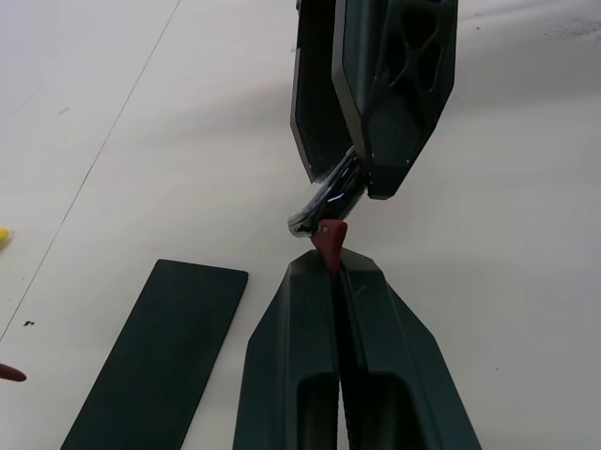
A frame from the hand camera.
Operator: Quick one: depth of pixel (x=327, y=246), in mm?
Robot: I'd estimate 86 mm.
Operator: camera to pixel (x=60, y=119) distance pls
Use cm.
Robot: Maybe 34.2 cm.
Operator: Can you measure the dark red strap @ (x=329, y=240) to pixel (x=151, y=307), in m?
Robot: They're about 0.136 m apart.
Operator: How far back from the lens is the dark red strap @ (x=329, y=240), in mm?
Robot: The dark red strap @ (x=329, y=240) sits about 86 mm away.
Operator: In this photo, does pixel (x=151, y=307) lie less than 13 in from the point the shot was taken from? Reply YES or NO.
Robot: YES
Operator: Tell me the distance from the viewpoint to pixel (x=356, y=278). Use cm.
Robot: It's roughly 7.6 cm from the lens.
